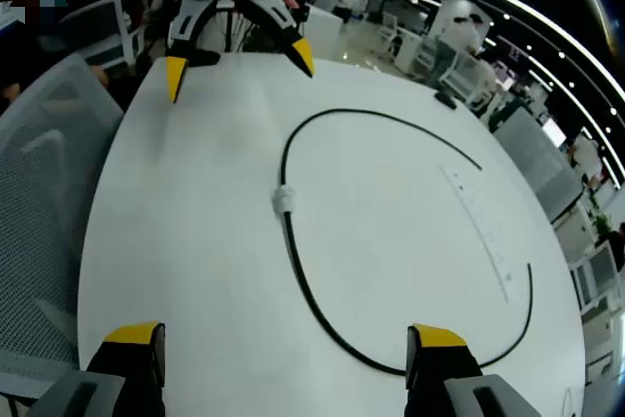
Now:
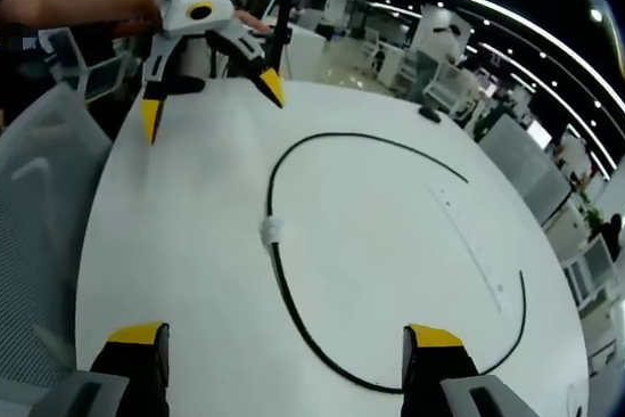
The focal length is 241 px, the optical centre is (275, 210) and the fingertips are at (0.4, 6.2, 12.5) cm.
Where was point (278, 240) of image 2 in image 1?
[290, 210]
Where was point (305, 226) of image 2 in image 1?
[318, 197]
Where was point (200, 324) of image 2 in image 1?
[209, 294]
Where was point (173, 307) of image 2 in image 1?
[181, 277]
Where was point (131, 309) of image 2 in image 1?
[138, 280]
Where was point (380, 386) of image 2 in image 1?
[392, 368]
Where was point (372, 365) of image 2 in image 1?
[384, 346]
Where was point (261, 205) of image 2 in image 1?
[274, 175]
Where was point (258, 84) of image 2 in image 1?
[289, 53]
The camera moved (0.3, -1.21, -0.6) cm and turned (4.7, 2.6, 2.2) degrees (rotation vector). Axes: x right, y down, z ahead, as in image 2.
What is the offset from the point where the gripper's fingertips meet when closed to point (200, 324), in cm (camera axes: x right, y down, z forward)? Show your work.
In image 1: (209, 294)
Lens distortion: too large to triangulate
Depth by eye ≈ 20.1 cm
Right of the camera ≈ -7.0 cm
Down from the camera ≈ 10.7 cm
Offset = (right, down, depth) − fingertips = (-7.0, 10.7, 20.1) − (0.4, 6.2, 12.5) = (-7.4, 4.5, 7.6) cm
If I closed now, would that point be between the fingertips? no
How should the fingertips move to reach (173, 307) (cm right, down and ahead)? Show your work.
In image 1: (181, 277)
Lens distortion: too large to triangulate
Depth by eye ≈ 20.6 cm
Right of the camera ≈ -9.9 cm
Down from the camera ≈ 9.4 cm
Offset = (right, down, depth) − fingertips = (-9.9, 9.4, 20.6) − (0.4, 6.2, 12.5) = (-10.3, 3.2, 8.1) cm
If I closed now, would that point be between the fingertips? no
